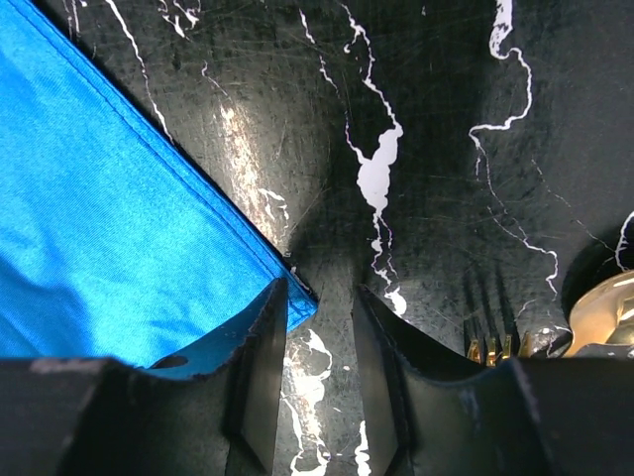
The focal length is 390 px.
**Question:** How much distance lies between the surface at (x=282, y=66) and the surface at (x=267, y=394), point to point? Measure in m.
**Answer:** 0.094

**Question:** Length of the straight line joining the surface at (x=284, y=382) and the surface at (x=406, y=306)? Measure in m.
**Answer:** 0.071

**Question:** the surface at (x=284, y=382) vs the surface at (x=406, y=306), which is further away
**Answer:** surface at (x=284, y=382)

